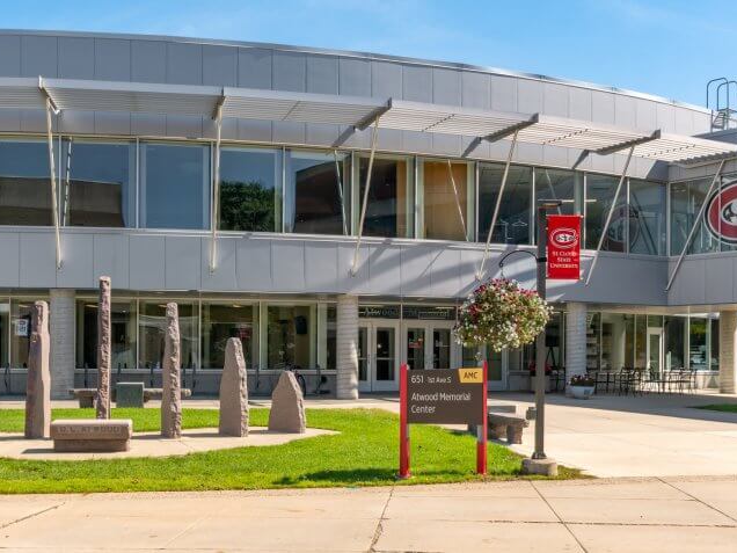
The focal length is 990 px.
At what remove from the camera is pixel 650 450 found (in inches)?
632

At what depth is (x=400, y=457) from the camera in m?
12.6

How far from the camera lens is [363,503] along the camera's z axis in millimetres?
10705

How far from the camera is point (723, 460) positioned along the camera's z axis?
14964 mm

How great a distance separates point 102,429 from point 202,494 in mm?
3322

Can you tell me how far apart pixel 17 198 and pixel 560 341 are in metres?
18.0

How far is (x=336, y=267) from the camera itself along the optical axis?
2671cm

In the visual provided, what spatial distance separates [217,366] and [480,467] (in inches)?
639

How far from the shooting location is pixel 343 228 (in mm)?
27085

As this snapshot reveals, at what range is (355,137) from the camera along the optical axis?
26.9 meters

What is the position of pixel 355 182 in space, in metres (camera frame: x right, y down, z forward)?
(-0.37, -2.61, 27.39)

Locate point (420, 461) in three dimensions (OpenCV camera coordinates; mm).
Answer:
(709, 2554, 13601)

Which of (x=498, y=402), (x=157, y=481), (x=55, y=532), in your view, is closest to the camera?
(x=55, y=532)

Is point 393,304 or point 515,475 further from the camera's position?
point 393,304

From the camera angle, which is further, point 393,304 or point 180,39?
point 393,304

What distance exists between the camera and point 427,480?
39.9 ft

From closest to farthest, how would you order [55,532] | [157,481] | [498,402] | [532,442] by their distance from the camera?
[55,532] → [157,481] → [532,442] → [498,402]

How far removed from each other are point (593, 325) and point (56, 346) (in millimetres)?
17831

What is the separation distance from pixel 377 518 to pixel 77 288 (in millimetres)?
17436

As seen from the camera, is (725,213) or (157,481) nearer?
(157,481)

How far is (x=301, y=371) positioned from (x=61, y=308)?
703 cm

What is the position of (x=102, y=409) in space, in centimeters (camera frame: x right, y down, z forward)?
(-432, 217, 1592)

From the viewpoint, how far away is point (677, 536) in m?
9.20
